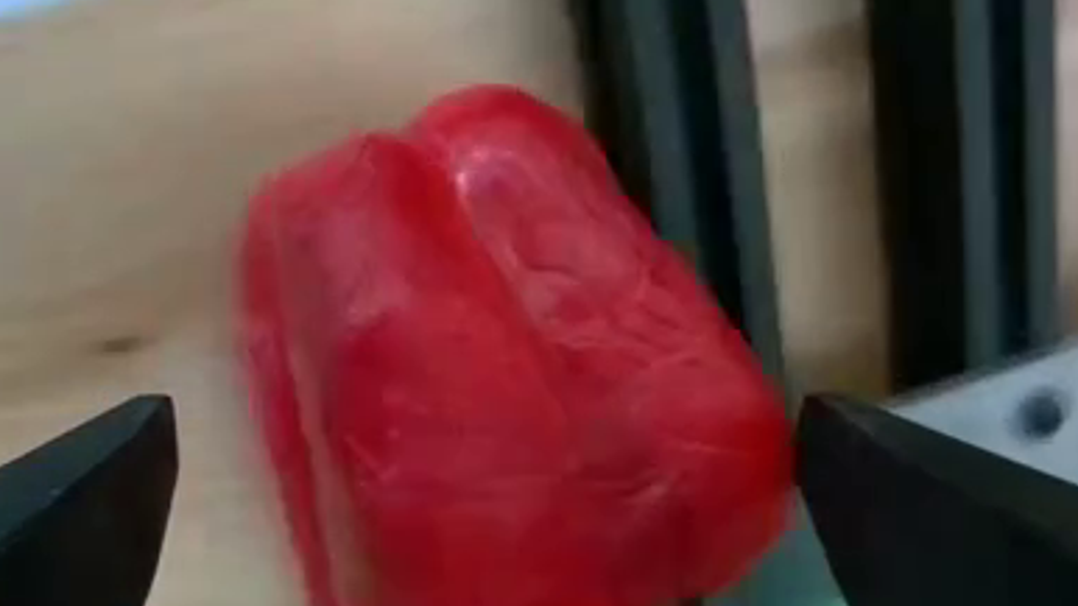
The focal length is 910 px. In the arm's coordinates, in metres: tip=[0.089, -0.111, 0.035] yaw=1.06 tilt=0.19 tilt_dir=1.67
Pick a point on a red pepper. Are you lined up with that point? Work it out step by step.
Red pepper: at (498, 409)
Spot straight below the gripper: (510, 448)
Offset right in the image ≈ -0.003 m
Offset up in the image ≈ 0.007 m
Image right, in the arm's axes = (cos(yaw), sin(yaw)) = (cos(1.06), sin(1.06)) = (0.489, 0.872)
Image up, in the arm's axes = (-sin(yaw), cos(yaw)) = (-0.872, 0.489)
Move = offset right × image right + offset up × image up = -0.003 × (0.489, 0.872) + 0.007 × (-0.872, 0.489) = (-0.008, 0.001) m
New position = tip + move = (0.089, -0.111) + (-0.008, 0.001) = (0.081, -0.110) m
Distance to move = √((-0.008)² + 0.001²) = 0.008 m
Lined up (within 0.02 m)? 0.008 < 0.02, so yes
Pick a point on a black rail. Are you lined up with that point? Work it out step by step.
Black rail: at (652, 104)
Spot straight below the gripper: (510, 448)
Offset right in the image ≈ 0.034 m
Offset up in the image ≈ 0.038 m
Image right, in the arm's axes = (cos(yaw), sin(yaw)) = (cos(1.06), sin(1.06)) = (0.489, 0.872)
Image up, in the arm's axes = (-sin(yaw), cos(yaw)) = (-0.872, 0.489)
Move = offset right × image right + offset up × image up = 0.034 × (0.489, 0.872) + 0.038 × (-0.872, 0.489) = (-0.017, 0.048) m
New position = tip + move = (0.089, -0.111) + (-0.017, 0.048) = (0.072, -0.063) m
Distance to move = √((-0.017)² + 0.048²) = 0.051 m
Lined up (within 0.02 m)? 0.051 ≥ 0.02, so no
